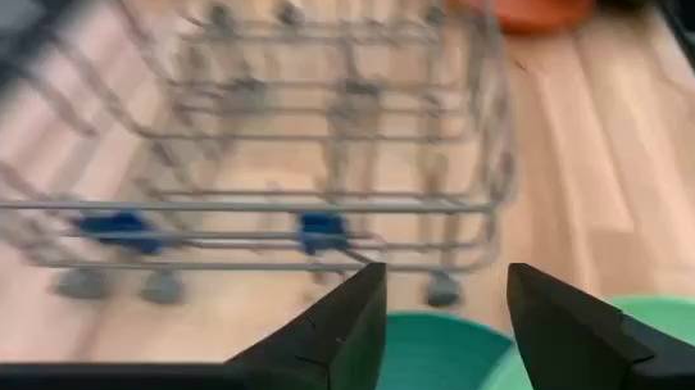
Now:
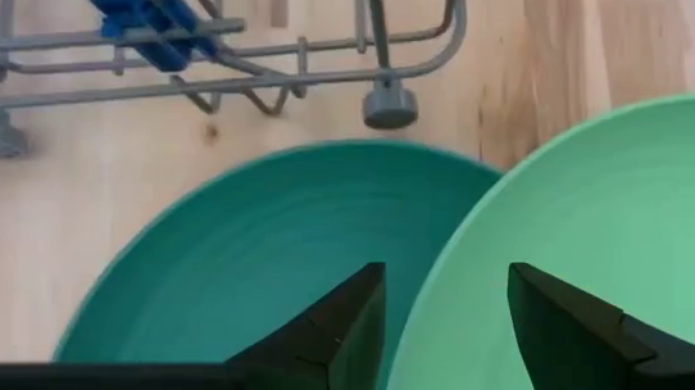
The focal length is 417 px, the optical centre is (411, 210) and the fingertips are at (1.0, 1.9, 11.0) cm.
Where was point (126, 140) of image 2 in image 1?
[252, 299]
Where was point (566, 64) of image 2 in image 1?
[567, 271]
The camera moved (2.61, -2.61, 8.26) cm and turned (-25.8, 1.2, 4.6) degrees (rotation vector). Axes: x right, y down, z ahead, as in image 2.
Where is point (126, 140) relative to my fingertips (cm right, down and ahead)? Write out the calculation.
Match in image 1: (252, 299)
Lens distortion: small
Corrected for the turn = (252, 299) rotated by (25.8, -1.2, -4.6) degrees = (242, 121)
Shift in x = 242 - 126 = 116 px
Pixels from centre = 242 - 411 = -169 px
Depth = (focal length * move right - pixels from centre * move ahead) / shift = (417 * 2.61 - (-169) * 8.26) / 116 = (1088.37 - (-1395.94)) / 116 = 2484.31 / 116 = 21.4 cm
Right of the camera: about -14.8 cm
Down from the camera: about -3.6 cm
Offset = (right, down, depth) - fingertips = (-14.8, -3.6, 21.4) - (1.0, 1.9, 11.0) = (-15.8, -5.5, 10.4) cm
Between the fingers? no
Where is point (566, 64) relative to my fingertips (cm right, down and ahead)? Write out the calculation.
Match in image 1: (567, 271)
Lens distortion: small
Corrected for the turn = (567, 271) rotated by (25.8, -1.2, -4.6) degrees = (560, 66)
Shift in x = 560 - 566 = -6 px, too small to triangulate
Depth: about 23.8 cm
Right of the camera = (x - centre x) * depth / focal length = (566 - 411) * 23.8 / 417 = 8.8 cm
Down from the camera = (y - centre y) * depth / focal length = (64 - 210) * 23.8 / 417 = -8.3 cm
Offset = (right, down, depth) - fingertips = (8.8, -8.3, 23.8) - (1.0, 1.9, 11.0) = (7.8, -10.2, 12.8) cm
Between the fingers? no
